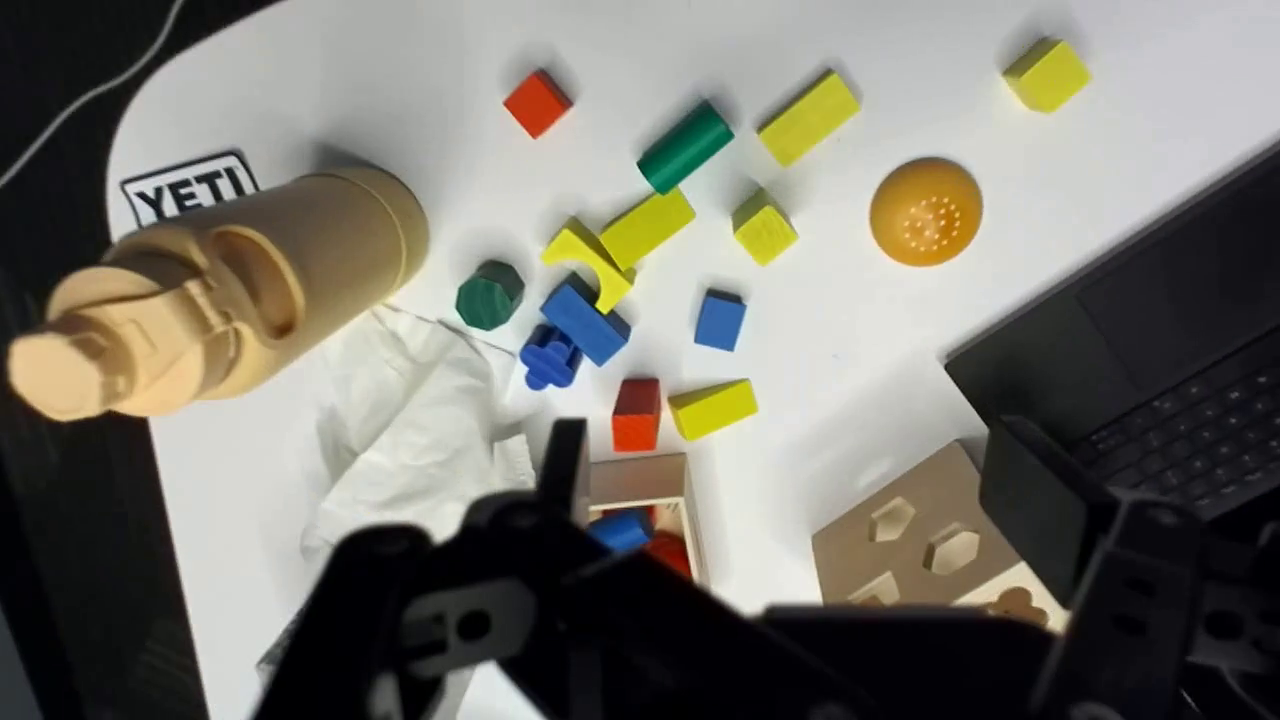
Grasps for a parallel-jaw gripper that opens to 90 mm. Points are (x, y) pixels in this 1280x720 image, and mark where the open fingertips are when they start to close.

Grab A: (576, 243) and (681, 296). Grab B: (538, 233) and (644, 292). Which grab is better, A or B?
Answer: B

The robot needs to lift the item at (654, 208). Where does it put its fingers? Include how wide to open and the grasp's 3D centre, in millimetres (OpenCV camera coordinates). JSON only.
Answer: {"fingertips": [[551, 212], [657, 268]], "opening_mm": 81, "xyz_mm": [-28, -83, 498]}

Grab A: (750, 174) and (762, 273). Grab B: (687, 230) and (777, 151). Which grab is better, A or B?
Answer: A

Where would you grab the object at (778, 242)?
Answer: [[732, 250], [793, 197]]

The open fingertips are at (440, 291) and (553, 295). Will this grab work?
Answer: No

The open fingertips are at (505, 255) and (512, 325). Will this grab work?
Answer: Yes

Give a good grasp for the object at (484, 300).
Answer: [[452, 323], [536, 260]]

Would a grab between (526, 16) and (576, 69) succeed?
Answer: No

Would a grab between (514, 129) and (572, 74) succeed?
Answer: Yes

